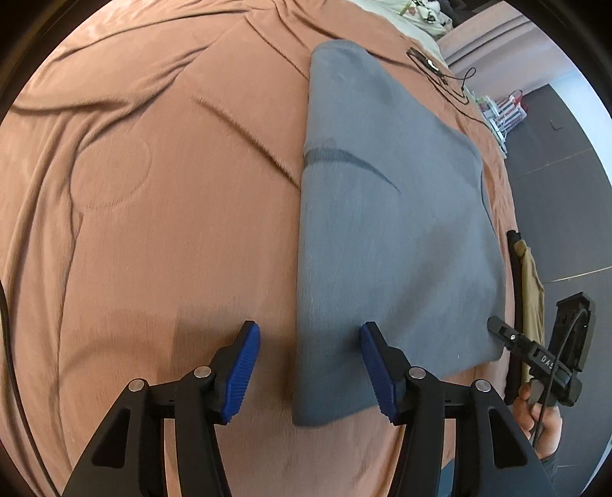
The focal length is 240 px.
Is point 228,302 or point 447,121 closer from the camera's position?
point 228,302

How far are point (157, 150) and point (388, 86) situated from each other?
0.26 meters

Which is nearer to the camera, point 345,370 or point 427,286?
point 345,370

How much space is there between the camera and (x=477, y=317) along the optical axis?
0.663ft

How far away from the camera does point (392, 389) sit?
7.2cm

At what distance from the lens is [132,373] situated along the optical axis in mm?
81

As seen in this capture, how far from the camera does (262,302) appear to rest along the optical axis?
0.12 meters

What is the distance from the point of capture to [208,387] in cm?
7.0

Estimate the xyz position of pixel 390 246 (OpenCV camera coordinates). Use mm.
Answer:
(60, -13, 161)

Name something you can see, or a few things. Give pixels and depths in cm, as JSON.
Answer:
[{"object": "rust-orange bedspread", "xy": [160, 199], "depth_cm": 10.6}]

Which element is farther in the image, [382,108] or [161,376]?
[382,108]

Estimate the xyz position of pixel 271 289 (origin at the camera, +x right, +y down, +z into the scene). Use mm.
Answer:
(-20, 14, 127)

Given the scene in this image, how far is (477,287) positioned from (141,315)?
0.29 m

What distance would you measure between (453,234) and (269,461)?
0.806 ft

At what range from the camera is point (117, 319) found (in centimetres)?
8.3

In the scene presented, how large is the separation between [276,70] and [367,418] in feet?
1.04

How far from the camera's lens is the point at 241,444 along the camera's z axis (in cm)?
9.8

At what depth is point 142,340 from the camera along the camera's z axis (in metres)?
0.09
